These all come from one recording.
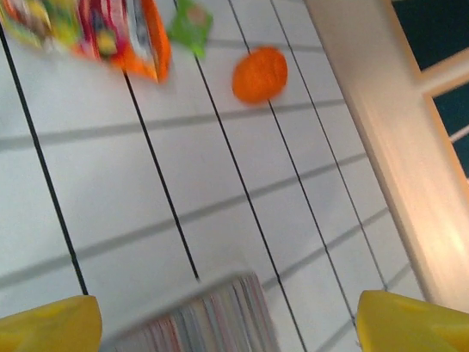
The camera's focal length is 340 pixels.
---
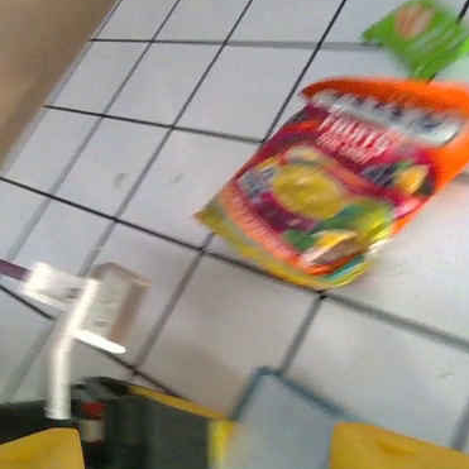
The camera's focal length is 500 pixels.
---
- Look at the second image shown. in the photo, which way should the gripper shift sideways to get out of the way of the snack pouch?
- Left.
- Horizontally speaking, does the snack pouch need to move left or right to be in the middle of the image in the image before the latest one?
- Right.
